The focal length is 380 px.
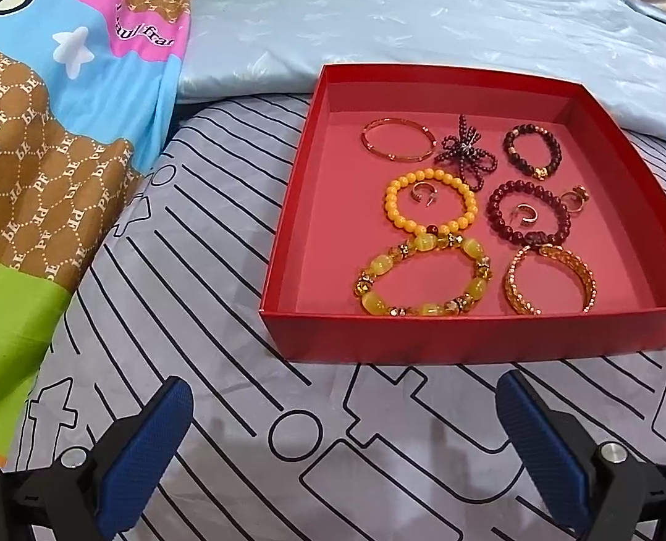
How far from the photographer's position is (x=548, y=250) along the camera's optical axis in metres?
0.21

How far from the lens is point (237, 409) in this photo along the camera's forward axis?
0.18 m

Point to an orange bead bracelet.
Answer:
[429,199]

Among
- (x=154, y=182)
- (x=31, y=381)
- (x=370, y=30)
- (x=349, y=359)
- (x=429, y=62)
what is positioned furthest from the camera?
(x=370, y=30)

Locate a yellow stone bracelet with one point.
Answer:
[421,274]

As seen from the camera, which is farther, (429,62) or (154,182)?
(429,62)

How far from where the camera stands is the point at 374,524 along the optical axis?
0.458 ft

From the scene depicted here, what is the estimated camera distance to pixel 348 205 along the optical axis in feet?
0.82

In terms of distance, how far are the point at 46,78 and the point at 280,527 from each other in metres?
0.38

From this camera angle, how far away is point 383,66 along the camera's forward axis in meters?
0.29

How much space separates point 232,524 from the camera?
0.467 ft

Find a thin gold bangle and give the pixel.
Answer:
(398, 140)

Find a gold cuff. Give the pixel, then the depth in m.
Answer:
[550,279], 0.202 m

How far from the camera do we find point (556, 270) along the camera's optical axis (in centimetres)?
20.5

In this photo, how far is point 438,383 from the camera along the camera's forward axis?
6.93 inches

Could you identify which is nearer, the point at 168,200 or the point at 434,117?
the point at 168,200

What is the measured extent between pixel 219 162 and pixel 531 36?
41.1 centimetres

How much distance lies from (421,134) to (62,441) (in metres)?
0.34

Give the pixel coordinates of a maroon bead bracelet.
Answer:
(527,212)

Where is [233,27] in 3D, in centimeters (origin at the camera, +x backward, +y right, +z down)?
(-40.1, -12.9, -30.8)

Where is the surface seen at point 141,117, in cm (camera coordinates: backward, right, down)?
(-31.4, -18.6, -14.7)

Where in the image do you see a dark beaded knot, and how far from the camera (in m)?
(465, 153), 0.258 m

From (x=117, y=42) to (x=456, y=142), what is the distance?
1.387 feet
